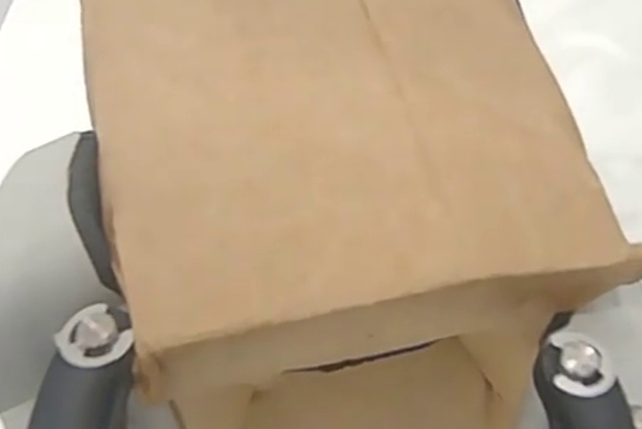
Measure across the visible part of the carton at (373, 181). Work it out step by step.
Actual size ≈ 7.1 cm
Edges: (108, 241), (580, 135)
Apparent size = sqrt((580 - 108)^2 + (241 - 135)^2) = 484 px
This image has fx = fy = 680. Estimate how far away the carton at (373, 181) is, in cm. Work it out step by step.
Distance = focal length * actual size / apparent size = 680 * 7.1 / 484 = 10.0 cm
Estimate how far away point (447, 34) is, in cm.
11.3
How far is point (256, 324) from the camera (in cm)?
8.5
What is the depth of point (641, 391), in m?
0.09
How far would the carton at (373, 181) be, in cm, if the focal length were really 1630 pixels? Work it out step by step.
Distance = focal length * actual size / apparent size = 1630 * 7.1 / 484 = 23.9 cm
